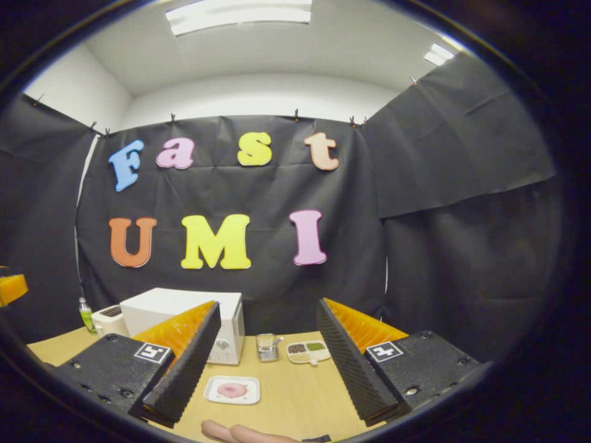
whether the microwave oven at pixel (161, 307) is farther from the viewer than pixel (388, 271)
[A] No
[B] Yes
A
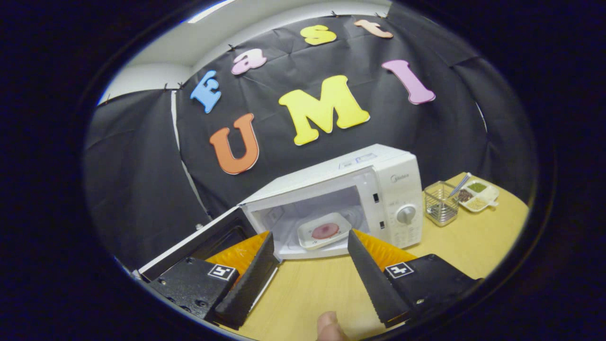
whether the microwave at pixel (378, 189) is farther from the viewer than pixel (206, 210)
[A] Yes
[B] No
B
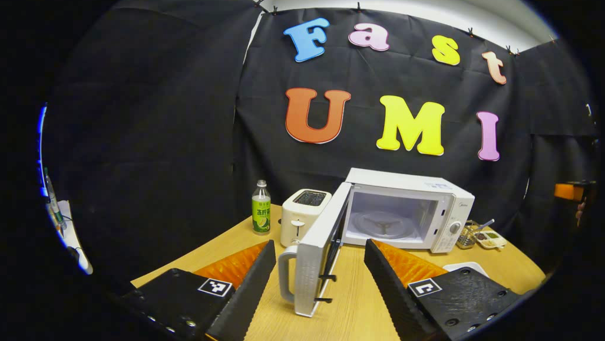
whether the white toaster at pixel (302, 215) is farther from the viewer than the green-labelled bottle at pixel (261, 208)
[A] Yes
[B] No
B
